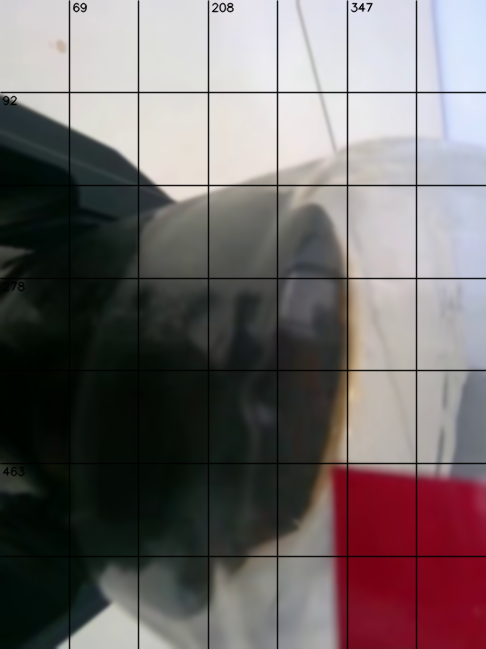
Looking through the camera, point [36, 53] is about 111 millimetres away.
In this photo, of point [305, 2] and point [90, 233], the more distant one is point [305, 2].
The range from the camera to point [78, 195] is 61 millimetres.
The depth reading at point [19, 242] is 69 millimetres.
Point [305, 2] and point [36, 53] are 187 millimetres apart.
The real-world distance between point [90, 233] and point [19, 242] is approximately 13 millimetres.
